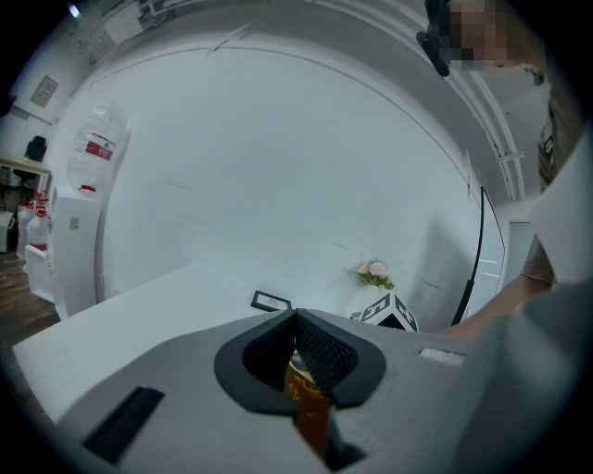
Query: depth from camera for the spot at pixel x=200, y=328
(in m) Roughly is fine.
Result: 0.25 m
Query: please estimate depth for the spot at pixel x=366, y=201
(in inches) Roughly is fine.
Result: 25 in
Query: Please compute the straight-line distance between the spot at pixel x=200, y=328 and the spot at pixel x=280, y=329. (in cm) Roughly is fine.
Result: 31 cm
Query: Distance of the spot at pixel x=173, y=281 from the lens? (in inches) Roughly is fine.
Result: 14 in
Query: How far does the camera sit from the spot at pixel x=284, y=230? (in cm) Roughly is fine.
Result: 57 cm
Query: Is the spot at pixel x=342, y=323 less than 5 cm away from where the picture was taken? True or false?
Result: False
